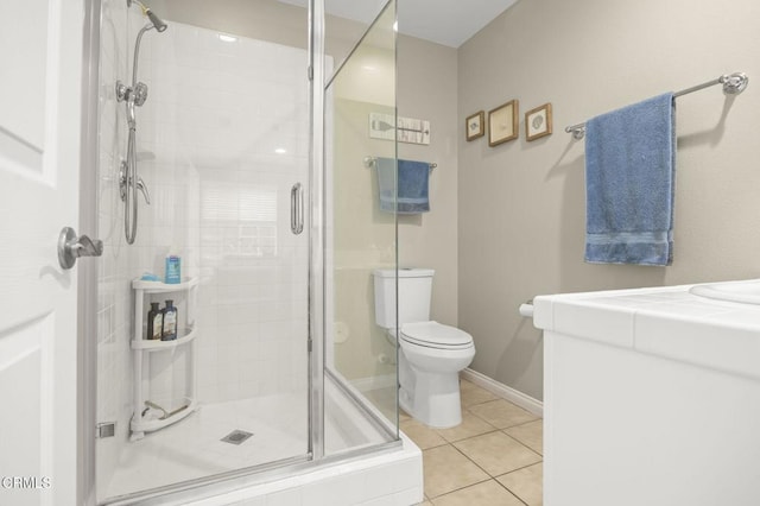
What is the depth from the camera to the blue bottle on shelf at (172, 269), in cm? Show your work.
Edge pixels: (172, 254), (172, 284)
Physical span across the view ≈ 14.6 cm
Span in the image = 284 - 254 = 30 px
Focal length ≈ 380 px
Distance = focal length * physical span / span in the image = 380 * 14.6 / 30 = 184.9 cm
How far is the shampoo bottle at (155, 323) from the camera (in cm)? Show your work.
Edge pixels: (155, 302), (154, 340)
Physical span across the view ≈ 17.8 cm
Span in the image = sqrt((155 - 154)^2 + (340 - 302)^2) = 38 px
Distance = focal length * physical span / span in the image = 380 * 17.8 / 38 = 178.0 cm
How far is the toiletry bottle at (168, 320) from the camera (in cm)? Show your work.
Edge pixels: (170, 299), (169, 341)
Physical span across the view ≈ 20.3 cm
Span in the image = sqrt((170 - 169)^2 + (341 - 299)^2) = 42 px
Distance = focal length * physical span / span in the image = 380 * 20.3 / 42 = 183.7 cm
